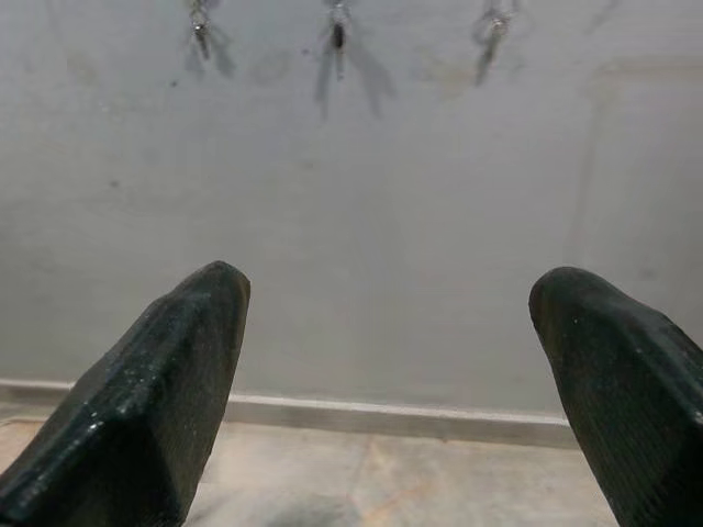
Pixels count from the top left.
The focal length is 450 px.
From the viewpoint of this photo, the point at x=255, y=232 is 0.878 meters away.
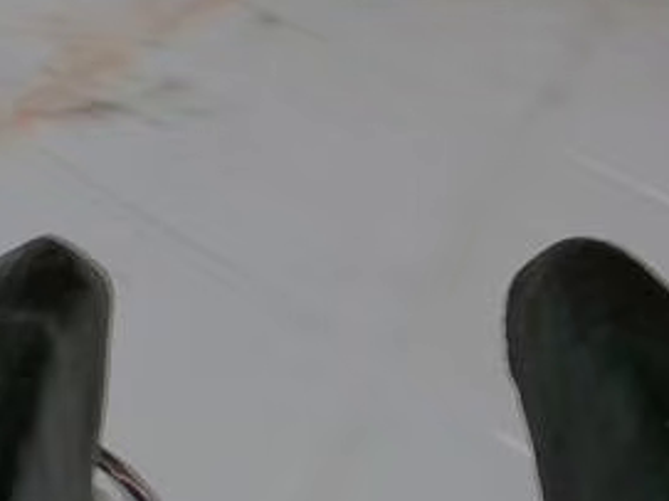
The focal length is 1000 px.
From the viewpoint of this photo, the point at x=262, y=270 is 0.221 meters away.
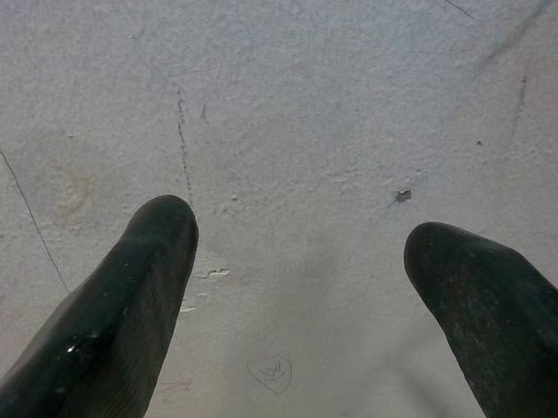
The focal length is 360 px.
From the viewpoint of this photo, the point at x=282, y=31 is 0.138 meters away.
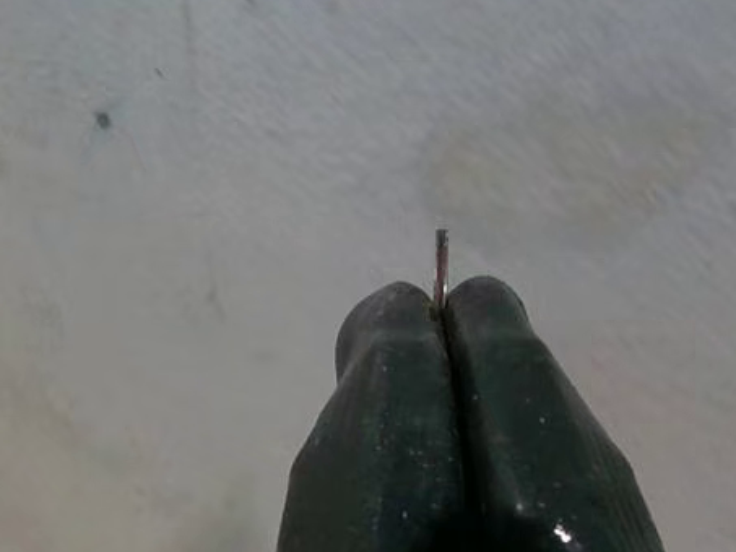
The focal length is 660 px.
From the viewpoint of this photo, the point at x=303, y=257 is 0.242 meters away.
